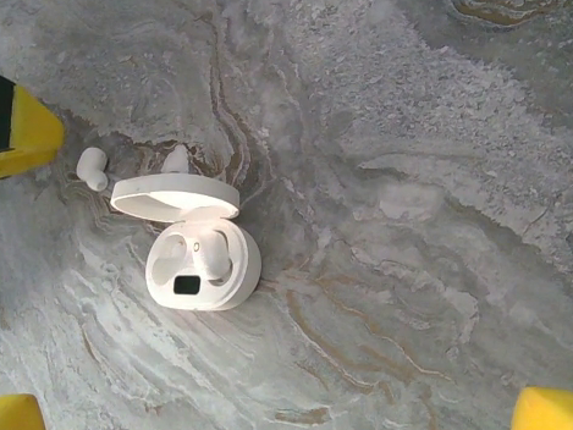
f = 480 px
1. How much distance lies between the spot at (458,296) and the spot at (138,165), point to point?
a. 499 millimeters
b. 310 millimeters
c. 193 millimeters
c.
2. Where along the depth axis is the spot at (251,334), counting from the camera?
a. 132 millimeters
b. 205 millimeters
b.
3. I'd like the distance from the camera to the open charging case at (200,262).
a. 199 millimeters
b. 115 millimeters
c. 67 millimeters
a.
4. Please compare the spot at (470,403) and the spot at (73,389) and say which is nearer to the camera.
a. the spot at (73,389)
b. the spot at (470,403)
b.
